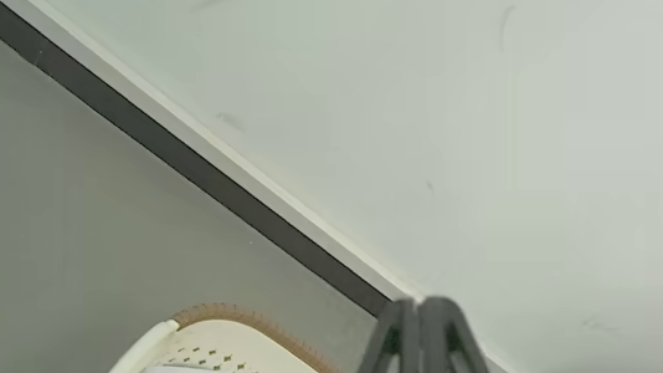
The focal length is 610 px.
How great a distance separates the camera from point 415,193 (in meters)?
0.68

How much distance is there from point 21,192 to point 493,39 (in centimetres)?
45.7

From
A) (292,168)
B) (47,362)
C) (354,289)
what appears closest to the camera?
(47,362)

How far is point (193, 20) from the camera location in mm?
633

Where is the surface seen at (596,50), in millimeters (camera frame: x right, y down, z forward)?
(241, -125, 548)

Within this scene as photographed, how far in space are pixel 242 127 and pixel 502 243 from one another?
0.32 meters

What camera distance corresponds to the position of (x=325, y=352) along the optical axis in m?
0.71

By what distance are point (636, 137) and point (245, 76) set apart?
0.40 m

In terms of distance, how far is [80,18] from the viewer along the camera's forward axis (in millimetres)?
662

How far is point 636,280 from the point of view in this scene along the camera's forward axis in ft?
2.19

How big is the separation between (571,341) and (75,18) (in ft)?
2.22

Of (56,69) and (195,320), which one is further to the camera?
(56,69)

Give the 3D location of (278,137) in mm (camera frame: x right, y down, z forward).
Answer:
(-55, -51, 683)

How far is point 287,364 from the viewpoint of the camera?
0.49m

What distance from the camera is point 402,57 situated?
59.9 cm

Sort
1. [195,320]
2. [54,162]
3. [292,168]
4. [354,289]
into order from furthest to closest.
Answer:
1. [354,289]
2. [292,168]
3. [54,162]
4. [195,320]

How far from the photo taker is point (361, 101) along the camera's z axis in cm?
63.5

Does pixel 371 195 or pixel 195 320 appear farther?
pixel 371 195

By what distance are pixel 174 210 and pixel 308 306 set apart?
19.0cm

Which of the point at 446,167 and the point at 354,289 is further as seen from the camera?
the point at 354,289

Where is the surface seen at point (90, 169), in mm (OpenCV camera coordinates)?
(-244, -15, 661)

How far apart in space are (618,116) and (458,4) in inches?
7.42

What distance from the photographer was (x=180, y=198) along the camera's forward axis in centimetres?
71.5
